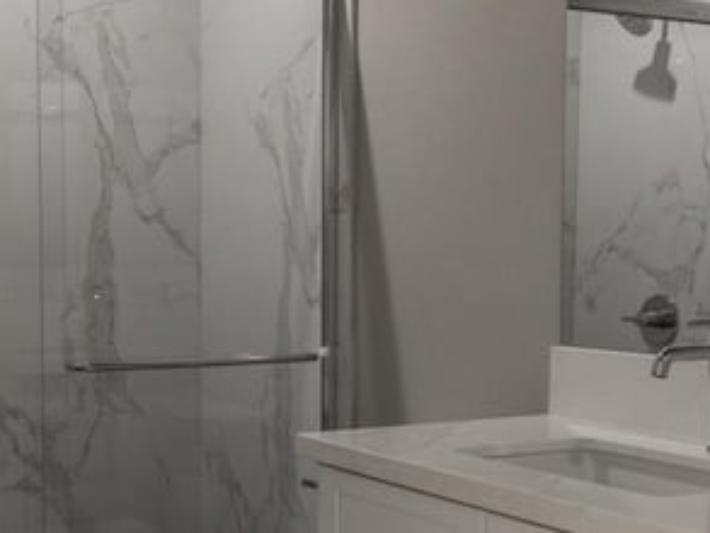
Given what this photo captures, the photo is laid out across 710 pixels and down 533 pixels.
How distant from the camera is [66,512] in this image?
2910 millimetres

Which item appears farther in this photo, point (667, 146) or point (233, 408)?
point (233, 408)

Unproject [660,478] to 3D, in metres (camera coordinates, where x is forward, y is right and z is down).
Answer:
(2.04, 0.47, 0.33)

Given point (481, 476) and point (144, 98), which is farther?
point (144, 98)

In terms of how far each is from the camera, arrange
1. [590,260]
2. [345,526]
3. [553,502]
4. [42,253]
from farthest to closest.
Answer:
[42,253] → [590,260] → [345,526] → [553,502]

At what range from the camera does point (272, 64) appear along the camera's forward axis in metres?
3.05

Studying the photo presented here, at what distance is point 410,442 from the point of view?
2.03m

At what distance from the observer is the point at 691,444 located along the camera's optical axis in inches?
82.3

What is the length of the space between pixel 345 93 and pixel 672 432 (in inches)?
47.9

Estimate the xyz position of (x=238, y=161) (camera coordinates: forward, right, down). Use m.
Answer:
(3.05, -0.27, -0.24)

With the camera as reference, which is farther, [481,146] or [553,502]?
[481,146]

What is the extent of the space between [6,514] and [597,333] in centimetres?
138

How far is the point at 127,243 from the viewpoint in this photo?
9.59 feet

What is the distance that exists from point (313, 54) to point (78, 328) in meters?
0.83

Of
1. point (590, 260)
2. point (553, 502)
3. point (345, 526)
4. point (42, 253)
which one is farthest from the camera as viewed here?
point (42, 253)

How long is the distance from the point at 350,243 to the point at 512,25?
28.6 inches

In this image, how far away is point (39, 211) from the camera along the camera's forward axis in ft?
9.27

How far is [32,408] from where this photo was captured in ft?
9.32

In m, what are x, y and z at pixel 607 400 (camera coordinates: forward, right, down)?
(2.29, 0.43, 0.23)

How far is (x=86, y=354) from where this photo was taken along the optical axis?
9.41 feet

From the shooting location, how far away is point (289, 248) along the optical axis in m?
3.06

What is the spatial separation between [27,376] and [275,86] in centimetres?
88

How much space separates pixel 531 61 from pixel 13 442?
54.1 inches
